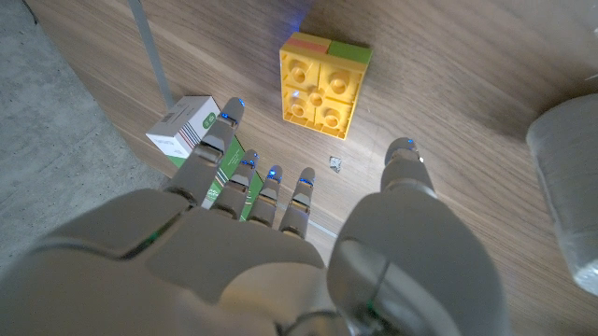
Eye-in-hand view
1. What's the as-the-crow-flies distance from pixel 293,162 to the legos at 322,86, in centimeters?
Around 16.0cm
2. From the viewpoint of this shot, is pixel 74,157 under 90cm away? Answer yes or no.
Yes
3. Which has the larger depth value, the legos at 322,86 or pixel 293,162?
Pixel 293,162
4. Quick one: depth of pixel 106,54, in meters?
Around 0.304m
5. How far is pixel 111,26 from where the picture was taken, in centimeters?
Around 25.6cm
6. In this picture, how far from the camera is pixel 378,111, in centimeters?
Around 19.2cm
